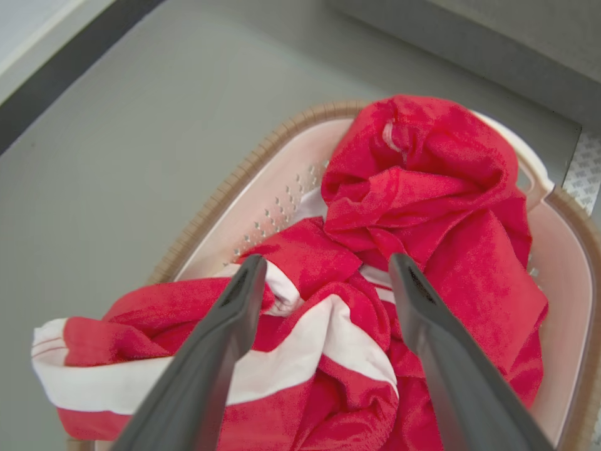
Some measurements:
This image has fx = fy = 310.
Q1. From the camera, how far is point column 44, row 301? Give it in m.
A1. 0.336 m

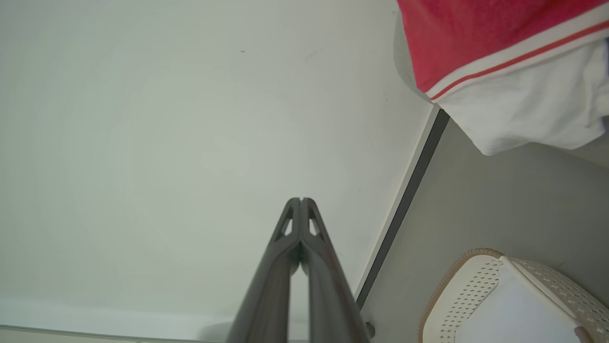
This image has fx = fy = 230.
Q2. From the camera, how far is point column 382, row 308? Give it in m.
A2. 0.916 m

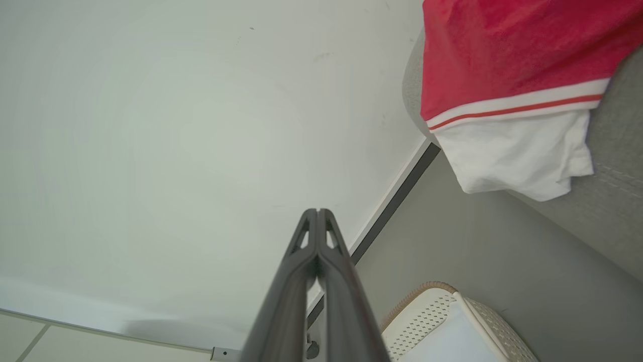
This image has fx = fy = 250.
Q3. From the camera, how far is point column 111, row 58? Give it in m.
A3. 0.529 m

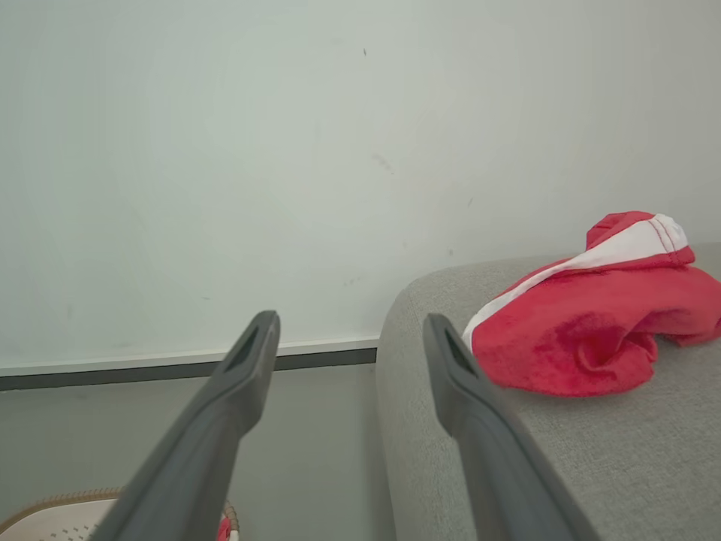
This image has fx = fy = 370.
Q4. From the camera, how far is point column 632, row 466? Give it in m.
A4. 0.200 m

